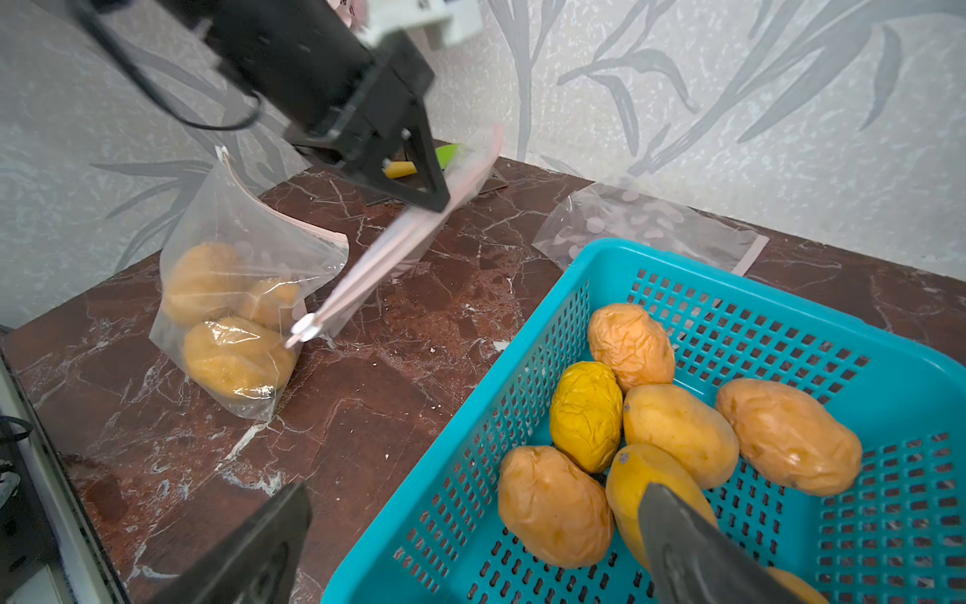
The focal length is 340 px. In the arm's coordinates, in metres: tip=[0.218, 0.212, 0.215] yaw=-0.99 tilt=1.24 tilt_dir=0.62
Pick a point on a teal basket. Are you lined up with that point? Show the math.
Teal basket: pixel (873, 544)
Going straight down, the gripper lands at: (501, 597)
Offset right in the image ≈ 0.237 m
Offset up in the image ≈ 0.023 m
Image right, in the arm's axes = (cos(yaw), sin(yaw)) = (cos(-0.99), sin(-0.99)) = (0.549, -0.836)
Image up, in the arm's axes = (-sin(yaw), cos(yaw)) = (0.836, 0.549)
Move = offset right · image right + offset up · image up = 0.237 · (0.549, -0.836) + 0.023 · (0.836, 0.549) = (0.149, -0.186) m
Target = tip + move = (0.218, 0.212) + (0.149, -0.186) = (0.367, 0.026) m
Distance to move = √(0.149² + (-0.186)²) = 0.238 m
Lined up (within 0.02 m)? 0.238 ≥ 0.02, so no
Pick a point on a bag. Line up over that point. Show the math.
Bag: pixel (243, 294)
Going straight down, the gripper lands at: (501, 597)
Offset right in the image ≈ -0.234 m
Offset up in the image ≈ 0.201 m
Image right, in the arm's axes = (cos(yaw), sin(yaw)) = (cos(-0.99), sin(-0.99)) = (0.549, -0.836)
Image up, in the arm's axes = (-sin(yaw), cos(yaw)) = (0.836, 0.549)
Move = offset right · image right + offset up · image up = -0.234 · (0.549, -0.836) + 0.201 · (0.836, 0.549) = (0.040, 0.306) m
Target = tip + move = (0.218, 0.212) + (0.040, 0.306) = (0.258, 0.518) m
Distance to move = √(0.040² + 0.306²) = 0.309 m
Lined up already (within 0.02 m)? 0.309 ≥ 0.02, so no
